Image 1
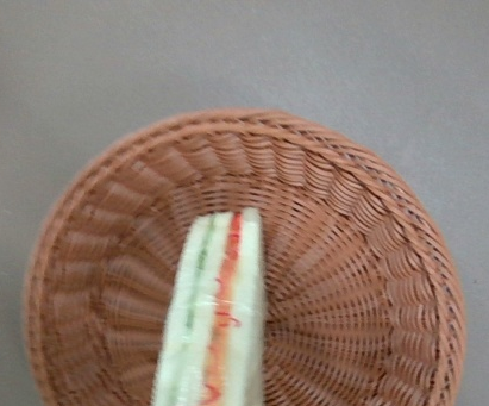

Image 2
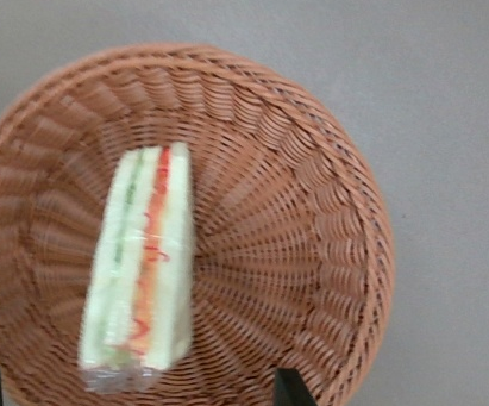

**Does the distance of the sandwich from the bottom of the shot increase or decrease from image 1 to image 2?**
increase

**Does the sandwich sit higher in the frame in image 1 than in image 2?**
no

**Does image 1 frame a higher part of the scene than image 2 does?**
yes

